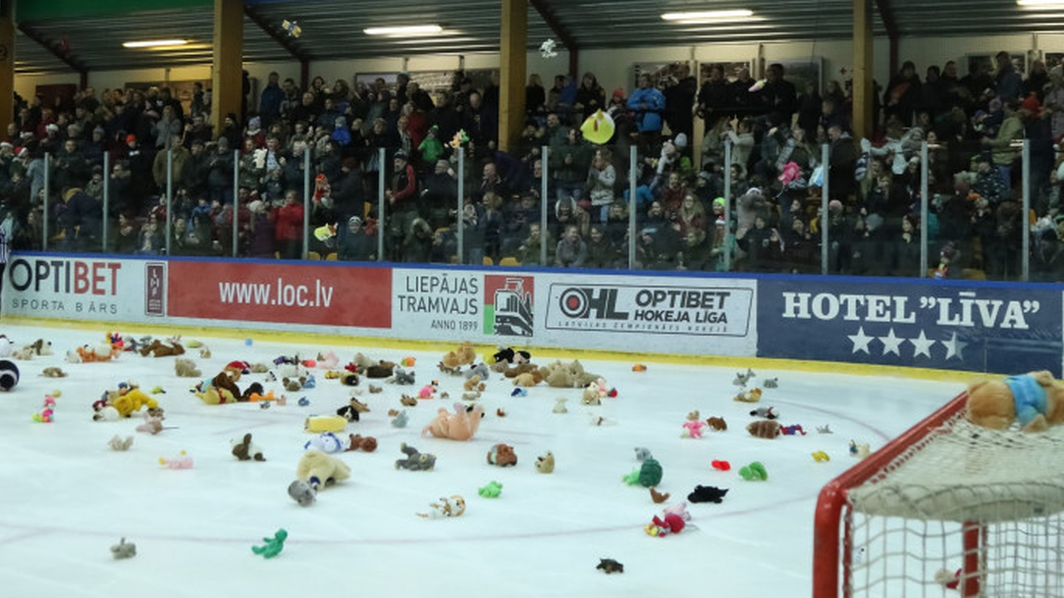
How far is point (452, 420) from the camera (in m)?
7.578
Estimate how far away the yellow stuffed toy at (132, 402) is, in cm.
835.2
